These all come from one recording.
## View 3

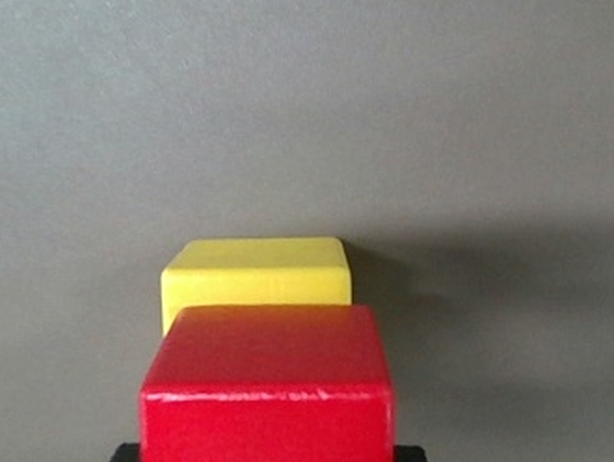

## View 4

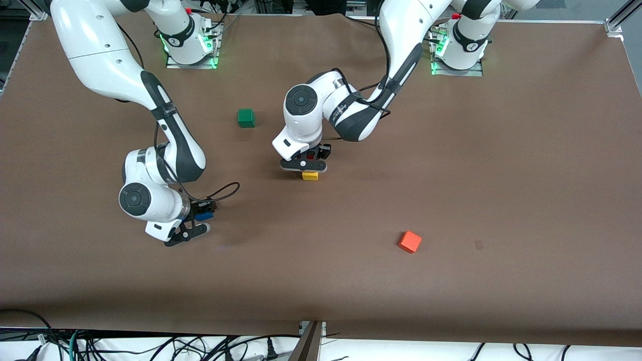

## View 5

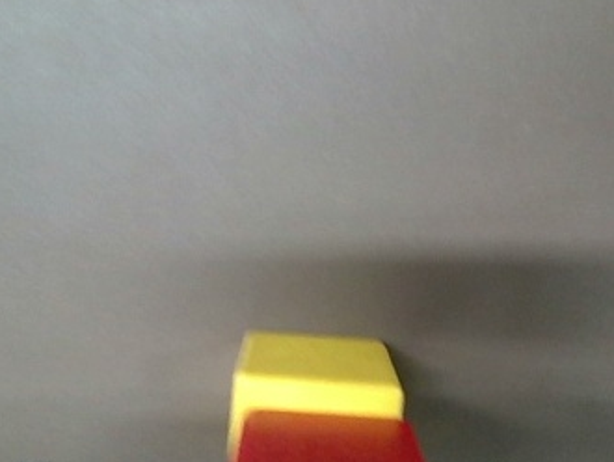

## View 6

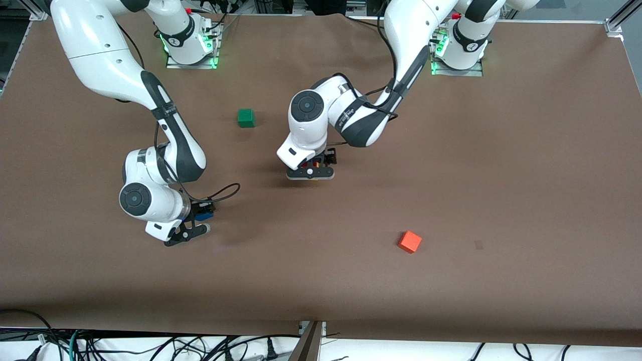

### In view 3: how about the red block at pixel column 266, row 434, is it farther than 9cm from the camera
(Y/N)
Y

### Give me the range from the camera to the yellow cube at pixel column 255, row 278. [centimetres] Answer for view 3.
18.7

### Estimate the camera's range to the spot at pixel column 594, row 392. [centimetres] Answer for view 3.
24.2

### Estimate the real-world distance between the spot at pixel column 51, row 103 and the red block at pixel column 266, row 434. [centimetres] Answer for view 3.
13.5

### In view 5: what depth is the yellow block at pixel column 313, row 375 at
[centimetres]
21.8

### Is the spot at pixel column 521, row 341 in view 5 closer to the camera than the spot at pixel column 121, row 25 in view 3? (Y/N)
N

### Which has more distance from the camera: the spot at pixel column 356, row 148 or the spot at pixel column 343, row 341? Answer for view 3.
spot at pixel column 356, row 148

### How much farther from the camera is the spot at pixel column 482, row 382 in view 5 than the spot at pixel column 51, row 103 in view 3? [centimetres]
3.5

